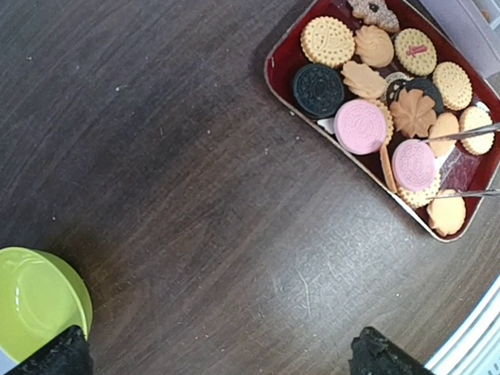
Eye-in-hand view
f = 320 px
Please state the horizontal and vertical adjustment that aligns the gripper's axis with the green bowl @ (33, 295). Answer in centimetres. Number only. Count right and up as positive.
(-17.4, -11.1)
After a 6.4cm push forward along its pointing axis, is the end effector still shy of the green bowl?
Yes
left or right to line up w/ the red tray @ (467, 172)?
right
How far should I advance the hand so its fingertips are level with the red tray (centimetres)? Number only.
17.0
